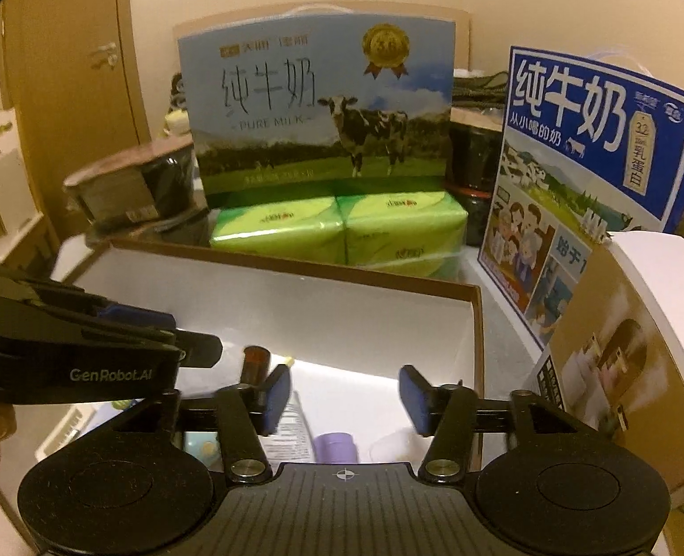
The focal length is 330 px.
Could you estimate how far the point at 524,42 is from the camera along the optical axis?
0.87 meters

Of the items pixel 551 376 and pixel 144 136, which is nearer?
pixel 551 376

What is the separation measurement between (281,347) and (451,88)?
1.015 ft

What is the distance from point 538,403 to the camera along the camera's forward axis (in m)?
0.07

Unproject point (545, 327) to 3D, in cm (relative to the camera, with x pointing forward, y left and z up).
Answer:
(28.6, -20.4, -4.8)

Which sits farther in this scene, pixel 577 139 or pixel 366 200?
pixel 366 200

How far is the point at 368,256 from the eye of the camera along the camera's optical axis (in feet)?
1.10

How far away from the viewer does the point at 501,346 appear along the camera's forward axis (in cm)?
30.7

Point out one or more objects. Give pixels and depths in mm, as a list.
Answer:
- purple cap (335, 445): 210 mm

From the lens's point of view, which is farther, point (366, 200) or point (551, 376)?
point (366, 200)

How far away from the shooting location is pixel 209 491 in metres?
0.05

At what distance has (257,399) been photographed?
0.10m

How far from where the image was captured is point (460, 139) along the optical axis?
355 mm

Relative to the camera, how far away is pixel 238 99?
281 millimetres

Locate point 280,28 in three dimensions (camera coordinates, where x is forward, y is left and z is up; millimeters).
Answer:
(243, 57, 234)

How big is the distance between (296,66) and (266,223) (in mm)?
159

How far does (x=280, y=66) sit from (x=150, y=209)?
23.6cm

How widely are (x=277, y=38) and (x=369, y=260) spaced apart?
242mm
